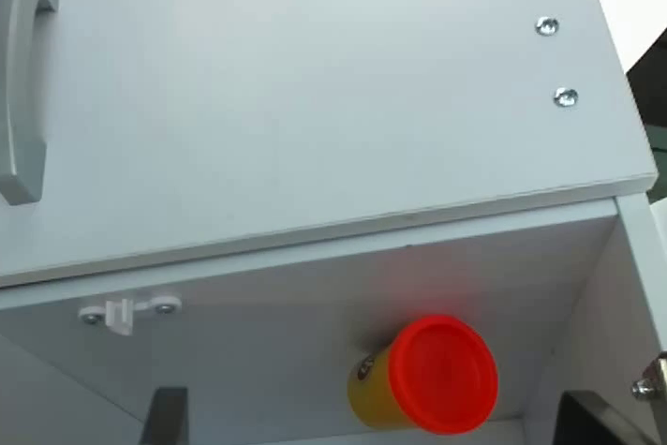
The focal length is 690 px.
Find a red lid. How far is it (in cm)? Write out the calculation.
Pixel: (439, 357)
Endpoints: (443, 316), (443, 433)
Apparent size = 433 - 316 = 117 px
Actual size ≈ 5.0 cm
Depth = focal length · actual size / apparent size = 690 · 5.0 / 117 = 29.5 cm
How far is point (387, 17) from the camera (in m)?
0.27
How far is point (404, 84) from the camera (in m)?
0.25
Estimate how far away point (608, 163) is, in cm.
22.2
